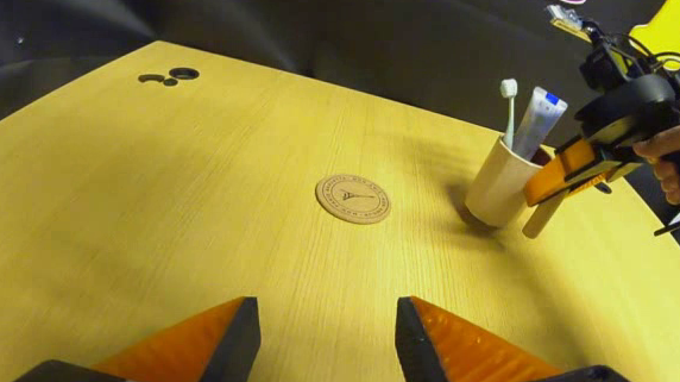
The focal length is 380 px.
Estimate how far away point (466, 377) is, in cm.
8.6
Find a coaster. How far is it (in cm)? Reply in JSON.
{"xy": [353, 199], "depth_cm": 43.7}
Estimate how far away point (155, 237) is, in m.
0.30
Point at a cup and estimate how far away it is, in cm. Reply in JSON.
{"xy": [503, 180], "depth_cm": 39.9}
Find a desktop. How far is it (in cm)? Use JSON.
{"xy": [146, 221], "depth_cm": 31.3}
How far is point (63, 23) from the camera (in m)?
0.58
